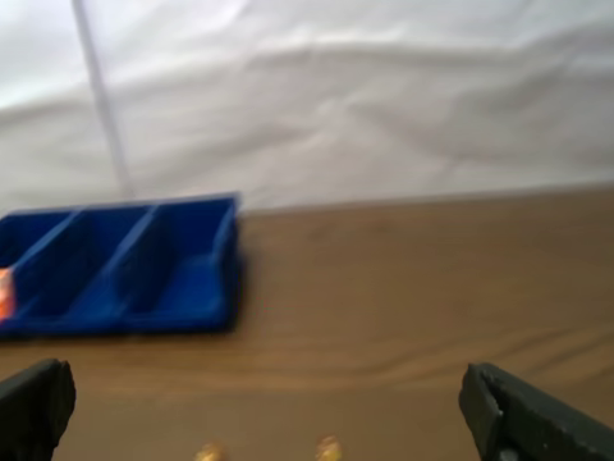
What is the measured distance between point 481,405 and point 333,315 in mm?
314

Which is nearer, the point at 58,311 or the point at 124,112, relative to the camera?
the point at 58,311

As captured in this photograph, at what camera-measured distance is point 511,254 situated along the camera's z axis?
18.87 inches

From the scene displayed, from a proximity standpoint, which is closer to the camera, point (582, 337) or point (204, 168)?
point (582, 337)

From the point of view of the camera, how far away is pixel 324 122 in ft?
1.87

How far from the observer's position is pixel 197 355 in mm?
368

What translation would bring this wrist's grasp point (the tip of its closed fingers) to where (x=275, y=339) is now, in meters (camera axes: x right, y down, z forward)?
(-0.021, 0.068, 0.281)

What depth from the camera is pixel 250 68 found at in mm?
539

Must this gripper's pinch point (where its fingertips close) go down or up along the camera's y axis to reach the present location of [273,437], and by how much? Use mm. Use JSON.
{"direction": "down", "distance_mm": 113}

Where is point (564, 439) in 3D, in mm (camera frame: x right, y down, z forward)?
(42, 34, 71)

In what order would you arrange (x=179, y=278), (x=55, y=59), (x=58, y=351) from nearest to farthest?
(x=58, y=351) < (x=179, y=278) < (x=55, y=59)

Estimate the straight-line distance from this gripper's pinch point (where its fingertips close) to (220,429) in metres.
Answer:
0.23

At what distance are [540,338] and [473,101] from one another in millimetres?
326

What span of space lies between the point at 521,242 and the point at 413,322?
19.7cm

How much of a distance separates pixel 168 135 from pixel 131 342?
1.011 feet

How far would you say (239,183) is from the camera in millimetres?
610

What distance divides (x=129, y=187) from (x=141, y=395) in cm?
37.0

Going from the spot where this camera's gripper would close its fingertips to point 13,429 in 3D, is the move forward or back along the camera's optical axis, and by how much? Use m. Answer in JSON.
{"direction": "back", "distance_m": 0.028}

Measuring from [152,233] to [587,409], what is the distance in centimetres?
40.2

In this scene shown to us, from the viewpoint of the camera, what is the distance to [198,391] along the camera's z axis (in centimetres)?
33.0

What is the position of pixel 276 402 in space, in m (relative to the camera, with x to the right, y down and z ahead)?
(-0.023, 0.131, 0.316)

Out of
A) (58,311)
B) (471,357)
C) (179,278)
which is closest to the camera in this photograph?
(471,357)

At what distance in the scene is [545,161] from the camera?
1.971 feet

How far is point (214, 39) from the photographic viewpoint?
0.52 m

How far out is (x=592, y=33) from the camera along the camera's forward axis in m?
0.53

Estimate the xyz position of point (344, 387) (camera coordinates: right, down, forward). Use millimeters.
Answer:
(29, 122, 327)

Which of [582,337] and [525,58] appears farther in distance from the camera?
[525,58]
